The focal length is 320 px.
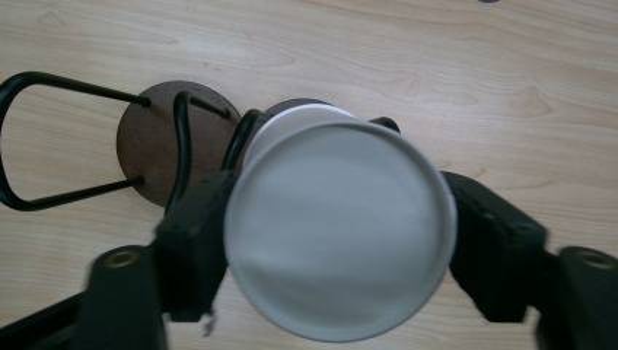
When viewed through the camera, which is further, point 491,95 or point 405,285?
point 491,95

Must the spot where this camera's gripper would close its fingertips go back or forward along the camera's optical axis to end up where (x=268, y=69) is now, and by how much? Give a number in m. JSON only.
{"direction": "forward", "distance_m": 0.153}

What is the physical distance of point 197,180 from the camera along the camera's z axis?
264 mm

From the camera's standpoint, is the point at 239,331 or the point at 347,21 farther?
the point at 239,331

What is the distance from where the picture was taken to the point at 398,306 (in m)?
0.076

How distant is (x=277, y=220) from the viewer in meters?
0.075

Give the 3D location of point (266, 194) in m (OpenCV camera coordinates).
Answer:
(-0.010, 0.005, 0.074)

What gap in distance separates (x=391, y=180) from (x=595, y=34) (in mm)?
322

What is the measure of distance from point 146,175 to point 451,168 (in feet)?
0.859

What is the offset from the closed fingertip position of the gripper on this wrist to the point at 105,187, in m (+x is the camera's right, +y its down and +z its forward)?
(-0.153, 0.002, 0.112)

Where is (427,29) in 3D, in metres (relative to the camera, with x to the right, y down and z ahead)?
(0.101, -0.122, 0.265)

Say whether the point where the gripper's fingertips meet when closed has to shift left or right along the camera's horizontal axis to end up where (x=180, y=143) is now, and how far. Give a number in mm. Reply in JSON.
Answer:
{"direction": "left", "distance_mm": 67}

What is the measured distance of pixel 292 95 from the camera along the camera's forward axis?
26.8 cm

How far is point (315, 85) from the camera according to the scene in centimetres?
26.8

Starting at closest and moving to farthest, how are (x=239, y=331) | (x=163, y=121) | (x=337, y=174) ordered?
(x=337, y=174)
(x=163, y=121)
(x=239, y=331)

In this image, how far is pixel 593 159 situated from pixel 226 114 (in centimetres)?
32.6

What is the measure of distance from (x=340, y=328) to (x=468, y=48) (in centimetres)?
27.3

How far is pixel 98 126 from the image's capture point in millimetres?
267

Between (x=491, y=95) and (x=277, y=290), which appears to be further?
(x=491, y=95)

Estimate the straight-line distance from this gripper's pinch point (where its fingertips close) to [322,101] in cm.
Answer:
17.2

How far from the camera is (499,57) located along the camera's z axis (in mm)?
269

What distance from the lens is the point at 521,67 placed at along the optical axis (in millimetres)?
271

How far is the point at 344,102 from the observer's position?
27.1 centimetres

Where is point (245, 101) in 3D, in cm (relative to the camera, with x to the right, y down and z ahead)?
(-5.3, -6.2, 26.8)

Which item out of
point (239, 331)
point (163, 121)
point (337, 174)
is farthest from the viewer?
point (239, 331)

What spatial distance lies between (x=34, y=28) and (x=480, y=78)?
0.373 metres

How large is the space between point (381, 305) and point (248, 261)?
0.034 metres
